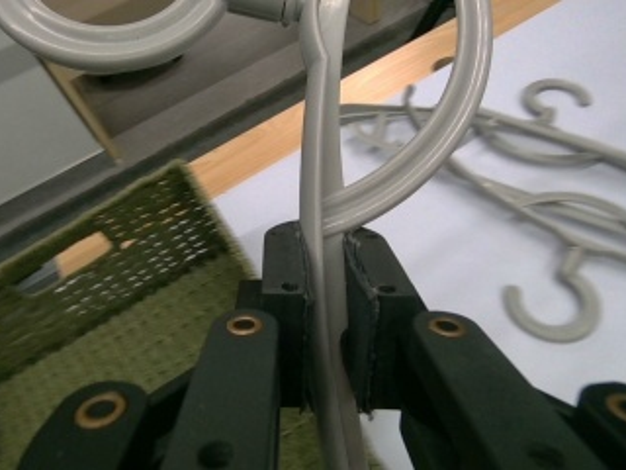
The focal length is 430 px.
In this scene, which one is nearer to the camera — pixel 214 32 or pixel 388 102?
pixel 388 102

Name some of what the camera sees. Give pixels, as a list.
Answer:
- hanger [323,284]

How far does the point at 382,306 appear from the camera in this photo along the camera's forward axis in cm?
7.6

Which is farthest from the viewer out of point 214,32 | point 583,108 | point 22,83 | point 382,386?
point 214,32

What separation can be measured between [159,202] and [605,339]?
35.5cm

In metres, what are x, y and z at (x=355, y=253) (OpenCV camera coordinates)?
(0.009, 0.004, 0.090)

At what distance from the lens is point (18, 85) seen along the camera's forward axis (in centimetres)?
112.5

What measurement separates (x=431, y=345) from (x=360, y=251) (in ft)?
0.09

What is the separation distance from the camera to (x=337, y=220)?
91mm

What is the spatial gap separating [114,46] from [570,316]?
361 millimetres

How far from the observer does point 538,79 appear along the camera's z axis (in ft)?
1.63

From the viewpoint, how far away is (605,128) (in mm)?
442

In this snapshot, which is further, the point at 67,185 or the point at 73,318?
the point at 67,185

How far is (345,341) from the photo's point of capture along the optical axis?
0.09 m

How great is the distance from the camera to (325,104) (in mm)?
91

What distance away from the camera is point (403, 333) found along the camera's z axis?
0.08m

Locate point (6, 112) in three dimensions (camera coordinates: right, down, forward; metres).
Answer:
(-0.879, -0.352, 1.143)

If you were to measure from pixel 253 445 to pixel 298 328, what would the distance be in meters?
0.03
